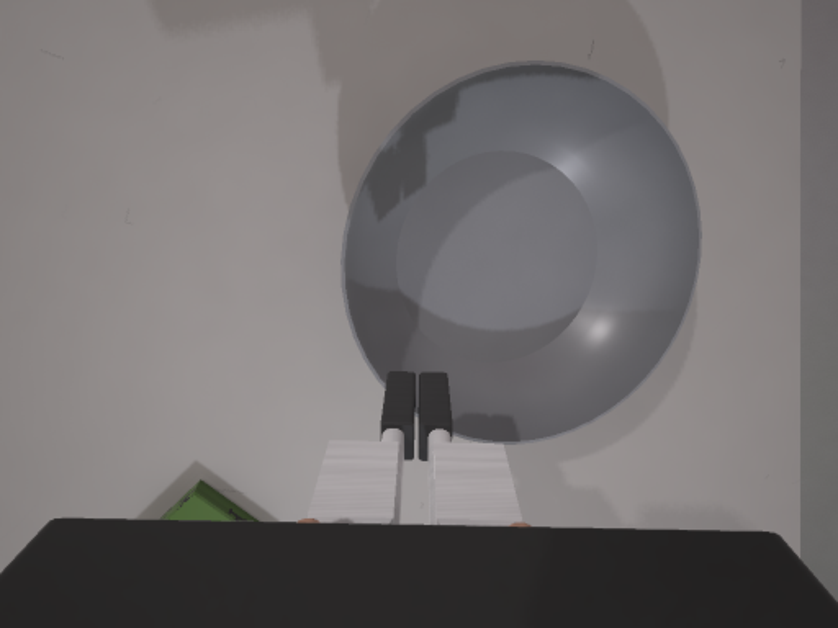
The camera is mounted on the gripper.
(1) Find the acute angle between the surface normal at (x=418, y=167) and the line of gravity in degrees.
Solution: 43 degrees
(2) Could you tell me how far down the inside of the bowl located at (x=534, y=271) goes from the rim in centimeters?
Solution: 3.2 centimeters
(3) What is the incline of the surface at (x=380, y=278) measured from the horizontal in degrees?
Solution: 43 degrees
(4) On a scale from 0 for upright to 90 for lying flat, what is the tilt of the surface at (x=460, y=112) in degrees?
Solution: 35 degrees
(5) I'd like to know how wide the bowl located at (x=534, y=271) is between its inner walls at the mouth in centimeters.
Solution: 13.0 centimeters
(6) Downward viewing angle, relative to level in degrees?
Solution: 74 degrees
